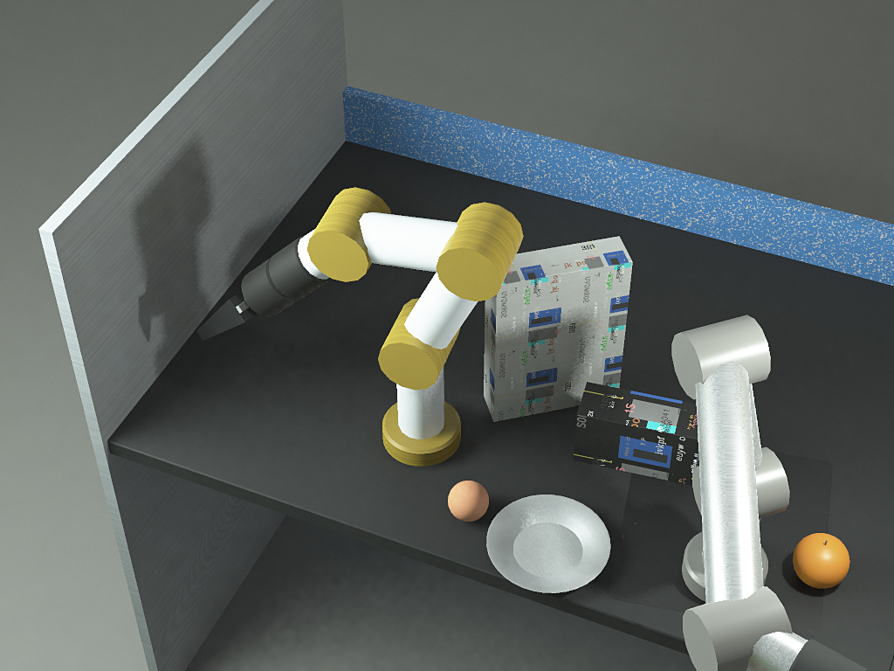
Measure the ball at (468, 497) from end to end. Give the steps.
Physical size ~ 5.5 cm
Endpoints: (468, 480), (468, 521)
Apparent size = 521 - 480 = 41 px
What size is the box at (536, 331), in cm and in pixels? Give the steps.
Physical size ~ 20.4 cm
Endpoints: (485, 341), (626, 316)
Apparent size = sqrt((626 - 485)**2 + (341 - 316)**2) = 143 px
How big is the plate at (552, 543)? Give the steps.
Physical size ~ 16.7 cm
Endpoints: (486, 543), (609, 543)
Apparent size = 609 - 486 = 123 px
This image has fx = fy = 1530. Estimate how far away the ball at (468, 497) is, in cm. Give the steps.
Depth = focal length * physical size / apparent size = 1530 * 5.5 / 41 = 205.2 cm
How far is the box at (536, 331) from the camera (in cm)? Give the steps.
Depth = focal length * physical size / apparent size = 1530 * 20.4 / 143 = 218.3 cm
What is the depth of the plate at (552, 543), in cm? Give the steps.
Depth = focal length * physical size / apparent size = 1530 * 16.7 / 123 = 207.7 cm
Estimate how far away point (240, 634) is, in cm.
280.2
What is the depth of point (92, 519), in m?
2.997
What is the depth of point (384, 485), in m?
2.174
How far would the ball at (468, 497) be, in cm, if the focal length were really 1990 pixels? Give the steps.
Depth = focal length * physical size / apparent size = 1990 * 5.5 / 41 = 267.0 cm
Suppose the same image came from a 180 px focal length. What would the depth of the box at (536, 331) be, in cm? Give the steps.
Depth = focal length * physical size / apparent size = 180 * 20.4 / 143 = 25.7 cm
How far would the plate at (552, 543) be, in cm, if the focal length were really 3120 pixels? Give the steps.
Depth = focal length * physical size / apparent size = 3120 * 16.7 / 123 = 423.6 cm
